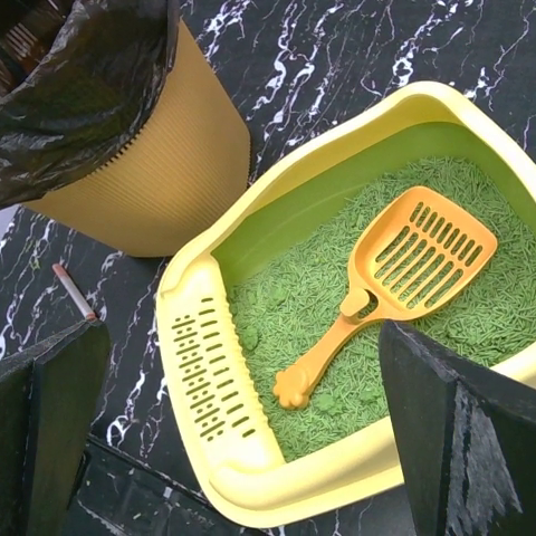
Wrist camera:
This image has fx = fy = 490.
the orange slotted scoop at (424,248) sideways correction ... 15.8 cm right
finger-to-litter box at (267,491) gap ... 25.7 cm
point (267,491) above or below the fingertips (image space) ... below
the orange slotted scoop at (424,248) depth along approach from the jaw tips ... 22.3 cm
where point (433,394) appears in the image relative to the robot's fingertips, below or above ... below
